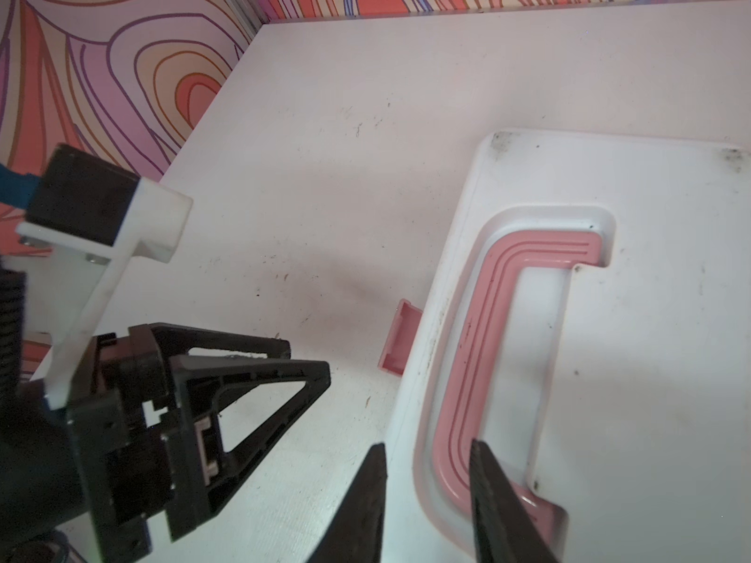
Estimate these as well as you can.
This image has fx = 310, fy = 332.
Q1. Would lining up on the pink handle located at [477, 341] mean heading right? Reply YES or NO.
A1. YES

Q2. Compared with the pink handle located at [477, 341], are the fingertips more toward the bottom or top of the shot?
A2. bottom

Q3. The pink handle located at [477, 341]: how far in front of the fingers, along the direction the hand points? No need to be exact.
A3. 7 centimeters

